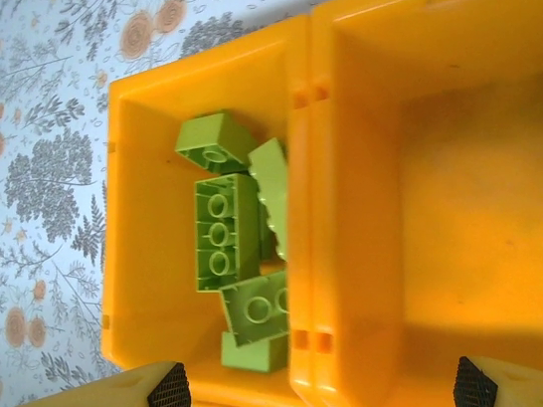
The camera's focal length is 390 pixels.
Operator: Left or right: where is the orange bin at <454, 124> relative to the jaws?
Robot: Right, that's it.
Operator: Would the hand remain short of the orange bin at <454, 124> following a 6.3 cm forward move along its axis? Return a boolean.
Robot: true
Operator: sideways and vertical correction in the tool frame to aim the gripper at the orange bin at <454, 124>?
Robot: Go 6.8 cm right and 3.8 cm up.
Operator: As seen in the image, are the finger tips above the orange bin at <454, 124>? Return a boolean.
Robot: False.
